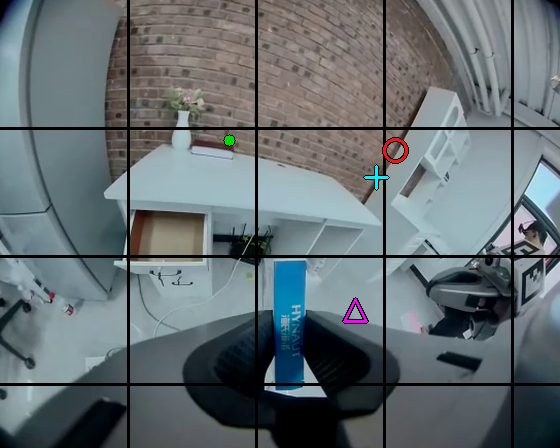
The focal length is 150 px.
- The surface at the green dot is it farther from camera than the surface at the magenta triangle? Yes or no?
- no
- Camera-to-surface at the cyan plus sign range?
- 1.480 m
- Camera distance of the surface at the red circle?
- 1.321 m
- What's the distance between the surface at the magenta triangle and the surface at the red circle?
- 1.645 m
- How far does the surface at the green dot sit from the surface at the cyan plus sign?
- 1.461 m
